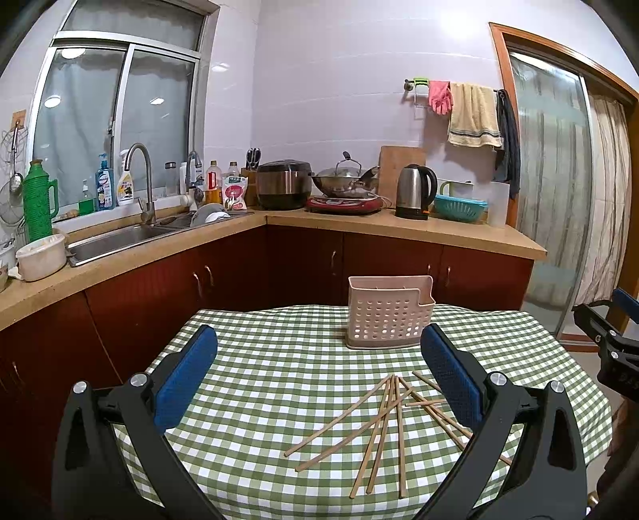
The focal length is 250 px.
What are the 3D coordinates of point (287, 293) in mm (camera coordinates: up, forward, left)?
(-156, 1107, 145)

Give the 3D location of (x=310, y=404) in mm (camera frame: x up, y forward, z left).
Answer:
(-240, 358, 16)

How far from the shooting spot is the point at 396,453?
0.256 metres

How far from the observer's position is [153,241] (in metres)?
0.609

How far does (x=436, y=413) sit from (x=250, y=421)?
0.301 metres

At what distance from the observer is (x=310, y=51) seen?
1.217 metres

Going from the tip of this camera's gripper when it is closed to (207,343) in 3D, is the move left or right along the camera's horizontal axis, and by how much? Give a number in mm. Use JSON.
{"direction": "left", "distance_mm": 50}

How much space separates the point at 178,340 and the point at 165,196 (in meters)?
1.037

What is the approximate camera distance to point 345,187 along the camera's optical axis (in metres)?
1.038

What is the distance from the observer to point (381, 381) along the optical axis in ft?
1.310

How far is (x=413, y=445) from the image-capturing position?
264 mm

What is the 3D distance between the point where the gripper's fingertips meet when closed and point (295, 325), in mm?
478

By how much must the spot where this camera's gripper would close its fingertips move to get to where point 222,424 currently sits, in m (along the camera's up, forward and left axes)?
(-0.221, 0.167, 0.151)

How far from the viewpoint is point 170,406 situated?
0.063 meters

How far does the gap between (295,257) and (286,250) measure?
51 millimetres

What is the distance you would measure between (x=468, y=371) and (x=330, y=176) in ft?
3.418

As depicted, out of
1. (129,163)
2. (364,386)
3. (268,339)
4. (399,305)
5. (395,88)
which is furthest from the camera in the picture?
(395,88)

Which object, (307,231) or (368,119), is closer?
(307,231)

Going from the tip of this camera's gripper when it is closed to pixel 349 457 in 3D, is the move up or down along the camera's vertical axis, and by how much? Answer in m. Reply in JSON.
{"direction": "down", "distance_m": 0.240}

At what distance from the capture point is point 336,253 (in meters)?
0.943

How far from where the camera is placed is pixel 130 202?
93.3 cm

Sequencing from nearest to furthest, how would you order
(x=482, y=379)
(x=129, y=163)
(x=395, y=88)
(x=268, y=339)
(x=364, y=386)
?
1. (x=482, y=379)
2. (x=364, y=386)
3. (x=268, y=339)
4. (x=129, y=163)
5. (x=395, y=88)

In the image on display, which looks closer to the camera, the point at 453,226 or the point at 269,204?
the point at 453,226

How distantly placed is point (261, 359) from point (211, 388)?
12.2 centimetres

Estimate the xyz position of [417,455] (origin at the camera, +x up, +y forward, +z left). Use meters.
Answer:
(-0.278, 0.247, -0.139)

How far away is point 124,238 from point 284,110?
126.9 centimetres

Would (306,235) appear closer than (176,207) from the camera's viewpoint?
Yes
